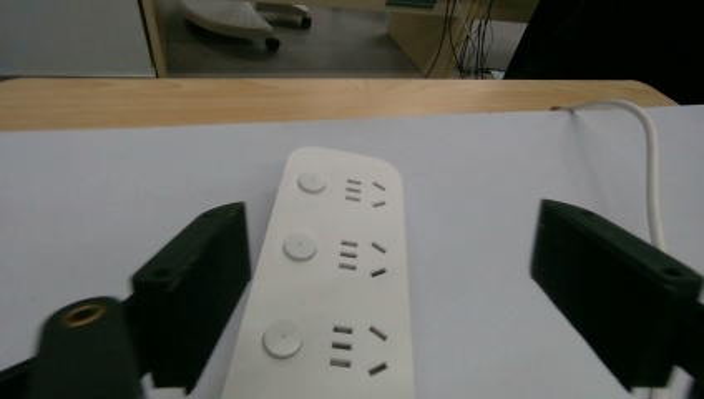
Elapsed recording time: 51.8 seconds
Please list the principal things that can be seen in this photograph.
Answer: The photograph shows a white power strip, a white cable, black gripper fingers, a table with a wooden edge, a wheeled chair base and some dark cables in the background.
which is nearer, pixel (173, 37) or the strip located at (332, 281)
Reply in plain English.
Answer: Comparing how far pixel (173, 37) and the strip located at (332, 281) are from the camera, the nearer is the strip located at (332, 281).
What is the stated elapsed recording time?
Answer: 51.8 seconds
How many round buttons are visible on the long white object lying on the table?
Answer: There are three round buttons visible.
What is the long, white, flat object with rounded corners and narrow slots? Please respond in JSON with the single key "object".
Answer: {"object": "power strip"}
